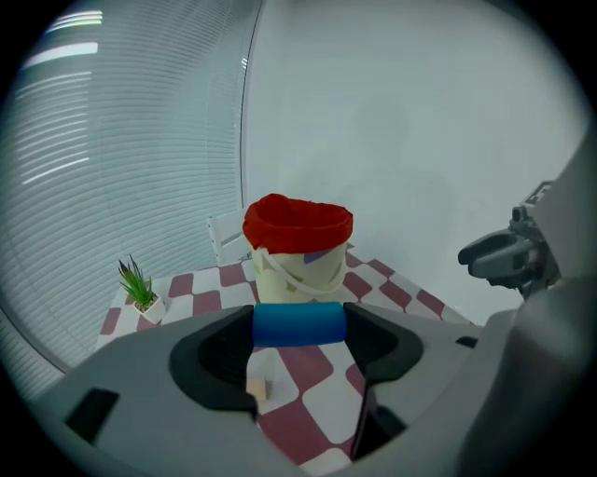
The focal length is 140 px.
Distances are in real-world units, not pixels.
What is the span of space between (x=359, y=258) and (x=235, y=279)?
401mm

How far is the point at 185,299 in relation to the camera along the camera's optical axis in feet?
0.851

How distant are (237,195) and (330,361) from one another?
2.388ft

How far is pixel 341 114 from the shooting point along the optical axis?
553 mm

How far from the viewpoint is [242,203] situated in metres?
0.677

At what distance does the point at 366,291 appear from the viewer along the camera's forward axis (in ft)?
1.081

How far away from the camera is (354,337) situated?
73 millimetres

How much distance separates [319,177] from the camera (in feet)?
2.462

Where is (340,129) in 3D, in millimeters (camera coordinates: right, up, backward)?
(210, 556, -592)

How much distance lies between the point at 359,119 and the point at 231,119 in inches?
23.46

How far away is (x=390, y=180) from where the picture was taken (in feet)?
1.918

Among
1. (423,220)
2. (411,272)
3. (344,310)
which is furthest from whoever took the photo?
(411,272)

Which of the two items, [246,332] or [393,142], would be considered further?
[393,142]

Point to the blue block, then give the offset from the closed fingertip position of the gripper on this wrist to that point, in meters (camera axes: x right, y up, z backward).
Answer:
[299, 324], offset (-0.008, -0.002, 0.028)

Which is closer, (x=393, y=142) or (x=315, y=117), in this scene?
(x=393, y=142)

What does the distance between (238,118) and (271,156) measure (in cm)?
28.8

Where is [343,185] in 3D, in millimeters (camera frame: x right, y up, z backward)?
(236, 287, -707)

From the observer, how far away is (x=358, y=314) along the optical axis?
71 mm
